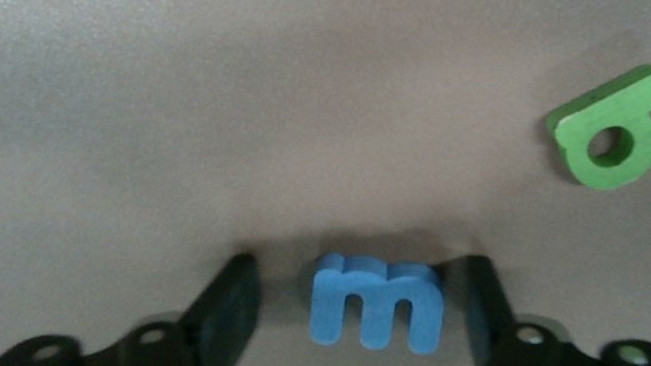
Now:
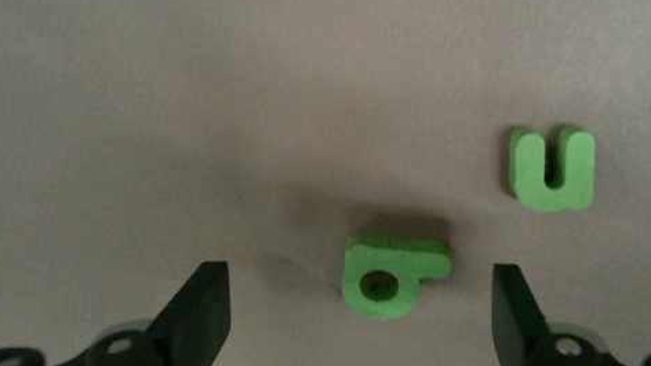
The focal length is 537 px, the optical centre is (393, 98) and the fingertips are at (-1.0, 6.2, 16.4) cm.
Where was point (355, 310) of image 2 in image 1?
[599, 186]
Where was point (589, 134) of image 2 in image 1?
out of view
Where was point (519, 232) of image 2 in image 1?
out of view
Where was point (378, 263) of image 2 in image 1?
[595, 122]
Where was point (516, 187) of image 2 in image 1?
out of view
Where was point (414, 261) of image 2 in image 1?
[632, 98]
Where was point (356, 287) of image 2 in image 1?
[587, 162]
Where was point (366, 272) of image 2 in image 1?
[588, 140]
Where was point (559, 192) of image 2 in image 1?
out of view
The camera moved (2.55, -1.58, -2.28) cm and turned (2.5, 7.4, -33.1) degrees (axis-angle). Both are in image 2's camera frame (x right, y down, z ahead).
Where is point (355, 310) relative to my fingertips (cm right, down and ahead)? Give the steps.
Match in image 1: (599, 186)
Lens distortion: small
Corrected for the turn = (599, 186) rotated by (-2.5, -7.4, 33.1) degrees = (443, 283)
Disparity in x = 443 - 355 = 88 px
Pixels from centre = 443 - 393 = 50 px
Depth = (focal length * move right - pixels from centre * move ahead) / disparity = (537 * 2.55 - 50 * (-2.28)) / 88 = (1369.35 - (-114)) / 88 = 1483.35 / 88 = 16.9 cm
Right of the camera = (x - centre x) * depth / focal length = (355 - 393) * 16.9 / 537 = -1.2 cm
Down from the camera = (y - centre y) * depth / focal length = (310 - 98) * 16.9 / 537 = 6.7 cm
Offset = (right, down, depth) - fingertips = (-1.2, 6.7, 16.9) - (-1.0, 6.2, 16.4) = (-0.2, 0.5, 0.5) cm
Between the fingers? yes
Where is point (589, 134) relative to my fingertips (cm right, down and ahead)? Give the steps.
Match in image 1: out of view, so can't triangulate
Estimated depth: about 15.3 cm
Right of the camera = (x - centre x) * depth / focal length = (589 - 393) * 15.3 / 537 = 5.6 cm
Down from the camera = (y - centre y) * depth / focal length = (134 - 98) * 15.3 / 537 = 1.0 cm
Offset = (right, down, depth) - fingertips = (5.6, 1.0, 15.3) - (-1.0, 6.2, 16.4) = (6.6, -5.2, -1.1) cm
Between the fingers? no
